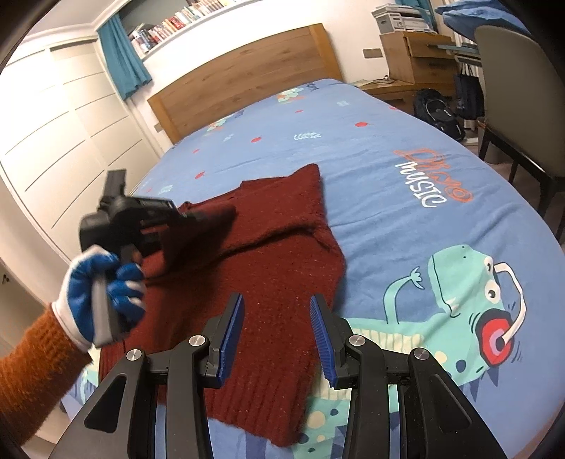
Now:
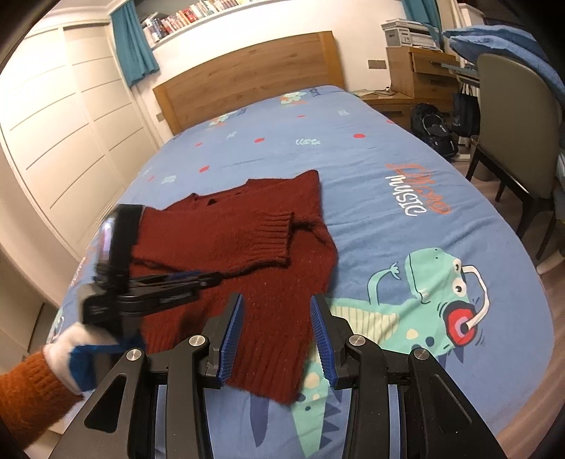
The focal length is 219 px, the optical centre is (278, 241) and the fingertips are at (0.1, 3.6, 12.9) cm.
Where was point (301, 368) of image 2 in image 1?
[302, 408]
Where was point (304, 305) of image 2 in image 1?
[305, 325]
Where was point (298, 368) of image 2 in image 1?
[298, 409]
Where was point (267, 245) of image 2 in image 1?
[261, 255]
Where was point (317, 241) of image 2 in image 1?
[319, 247]
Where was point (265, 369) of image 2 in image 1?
[260, 406]
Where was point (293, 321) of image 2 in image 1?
[291, 350]
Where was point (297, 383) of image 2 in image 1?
[297, 425]
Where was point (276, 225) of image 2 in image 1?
[272, 230]
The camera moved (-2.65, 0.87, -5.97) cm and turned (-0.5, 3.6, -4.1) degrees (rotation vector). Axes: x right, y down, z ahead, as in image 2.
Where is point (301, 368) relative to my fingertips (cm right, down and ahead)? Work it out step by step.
Same point in image 1: (302, 408)
Lens distortion: too large to triangulate
Depth by eye ≈ 22.5 cm
Right of the camera ≈ 2.7 cm
Down from the camera ≈ 14.9 cm
Offset = (right, down, depth) - fingertips = (2.7, 14.9, 22.5) - (0.1, 3.6, 12.9) = (2.6, 11.3, 9.6) cm
Would the fingertips close on that exact spot? no
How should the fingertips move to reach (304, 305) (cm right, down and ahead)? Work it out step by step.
Same point in image 1: (305, 325)
Lens distortion: too large to triangulate
Depth by eye ≈ 27.4 cm
Right of the camera ≈ 3.4 cm
Down from the camera ≈ 8.2 cm
Offset = (right, down, depth) - fingertips = (3.4, 8.2, 27.4) - (0.1, 3.6, 12.9) = (3.3, 4.6, 14.5) cm
Would the fingertips close on that exact spot? no
